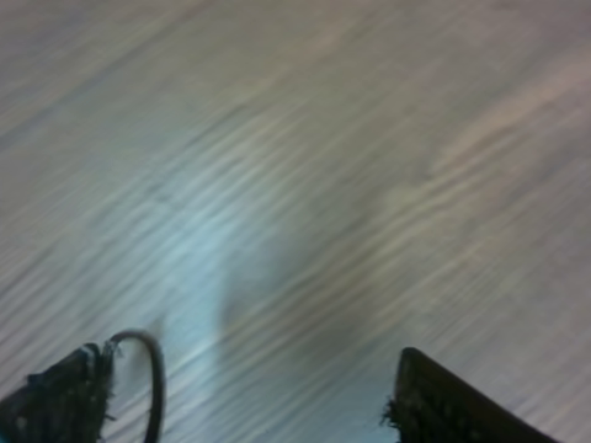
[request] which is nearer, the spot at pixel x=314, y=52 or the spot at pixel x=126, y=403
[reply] The spot at pixel x=126, y=403.
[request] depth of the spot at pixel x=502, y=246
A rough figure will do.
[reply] It's 298 millimeters away.
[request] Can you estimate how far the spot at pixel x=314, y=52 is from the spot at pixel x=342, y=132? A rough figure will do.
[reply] ~66 millimeters
